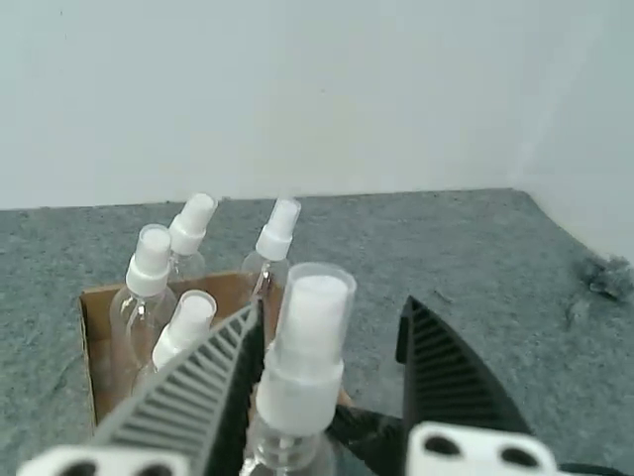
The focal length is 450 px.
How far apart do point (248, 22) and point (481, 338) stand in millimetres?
418

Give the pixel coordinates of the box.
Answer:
[94,328]

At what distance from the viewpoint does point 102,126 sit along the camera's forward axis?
475 millimetres

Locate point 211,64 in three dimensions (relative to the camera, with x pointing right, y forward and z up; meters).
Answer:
(-0.108, 0.470, 0.184)

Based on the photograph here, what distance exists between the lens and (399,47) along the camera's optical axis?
0.530 m

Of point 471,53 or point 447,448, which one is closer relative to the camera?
point 447,448

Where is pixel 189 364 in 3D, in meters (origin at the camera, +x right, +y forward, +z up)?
(-0.027, 0.098, -0.027)

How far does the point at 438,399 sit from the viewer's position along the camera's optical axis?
0.084 metres

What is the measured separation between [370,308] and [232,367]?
416 millimetres

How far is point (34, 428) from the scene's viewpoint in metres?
0.340

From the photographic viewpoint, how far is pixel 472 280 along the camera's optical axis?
0.573 metres

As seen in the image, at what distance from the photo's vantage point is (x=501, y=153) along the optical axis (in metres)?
0.731

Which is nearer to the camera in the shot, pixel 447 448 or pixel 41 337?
pixel 447 448

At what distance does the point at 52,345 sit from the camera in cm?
39.2

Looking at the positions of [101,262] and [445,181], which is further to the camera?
[445,181]

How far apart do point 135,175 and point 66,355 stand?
22.5cm

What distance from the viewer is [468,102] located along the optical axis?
24.46 inches

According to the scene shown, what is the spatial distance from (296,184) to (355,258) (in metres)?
0.143
